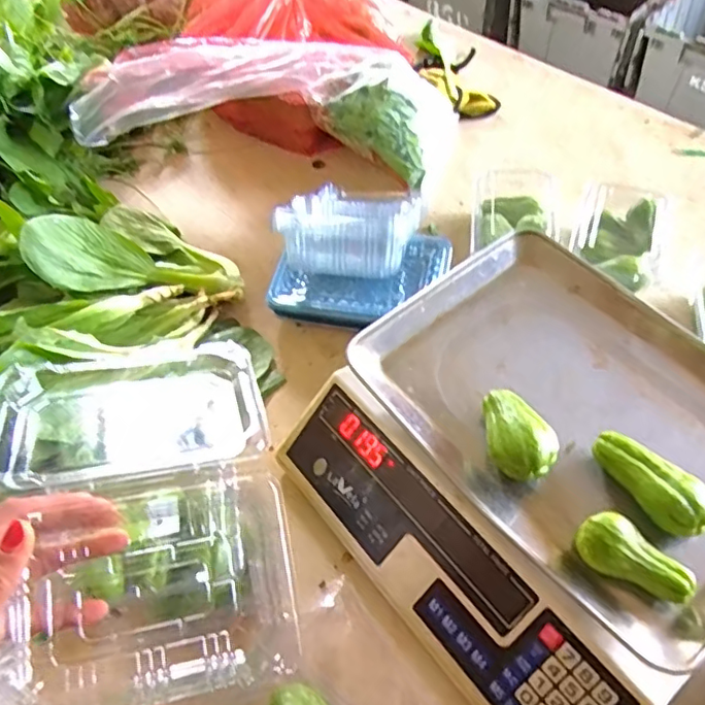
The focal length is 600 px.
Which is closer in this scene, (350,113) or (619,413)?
(619,413)

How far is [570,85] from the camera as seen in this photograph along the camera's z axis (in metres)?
0.926

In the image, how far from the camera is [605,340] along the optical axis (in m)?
0.522

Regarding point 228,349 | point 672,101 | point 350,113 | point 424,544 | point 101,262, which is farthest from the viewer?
point 672,101

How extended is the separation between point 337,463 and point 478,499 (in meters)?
0.135

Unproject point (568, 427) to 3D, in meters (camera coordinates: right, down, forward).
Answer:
(0.171, 0.059, 0.473)

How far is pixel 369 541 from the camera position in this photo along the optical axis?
0.499 metres

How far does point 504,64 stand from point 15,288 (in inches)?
30.94

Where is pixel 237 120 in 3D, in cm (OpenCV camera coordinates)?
(-17.2, -34.9, 89.5)

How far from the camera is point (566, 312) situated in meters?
0.540

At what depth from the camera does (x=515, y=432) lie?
43.0 centimetres

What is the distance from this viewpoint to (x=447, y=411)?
0.491 metres

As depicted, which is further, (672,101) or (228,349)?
(672,101)

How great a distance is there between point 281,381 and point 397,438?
0.607 feet

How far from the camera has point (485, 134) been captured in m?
0.867

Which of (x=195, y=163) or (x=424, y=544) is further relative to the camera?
(x=195, y=163)

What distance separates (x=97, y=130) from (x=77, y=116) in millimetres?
28

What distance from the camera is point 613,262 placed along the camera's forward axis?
66.3cm

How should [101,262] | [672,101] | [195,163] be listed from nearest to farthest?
[101,262] < [195,163] < [672,101]

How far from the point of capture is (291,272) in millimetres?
674

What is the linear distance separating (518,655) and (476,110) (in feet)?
2.430

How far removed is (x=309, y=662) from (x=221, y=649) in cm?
18.9

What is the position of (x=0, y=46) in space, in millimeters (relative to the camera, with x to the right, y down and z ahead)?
(-461, -400, 781)
